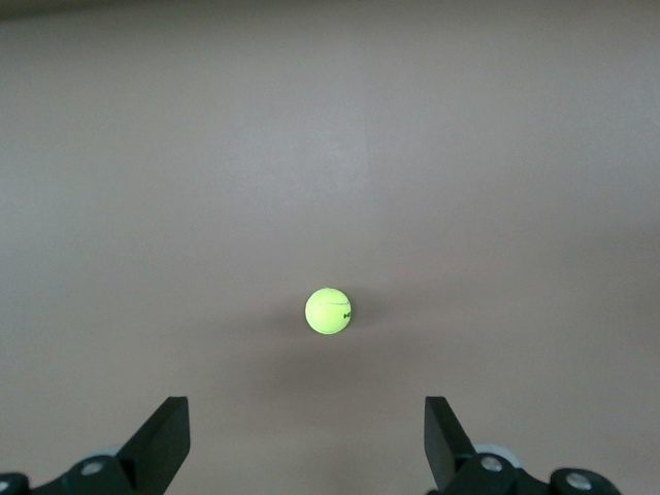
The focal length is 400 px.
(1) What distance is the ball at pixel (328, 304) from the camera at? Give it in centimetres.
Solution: Roughly 55.4 centimetres from the viewpoint.
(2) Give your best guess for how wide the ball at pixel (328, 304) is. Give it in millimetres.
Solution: Approximately 62 millimetres.
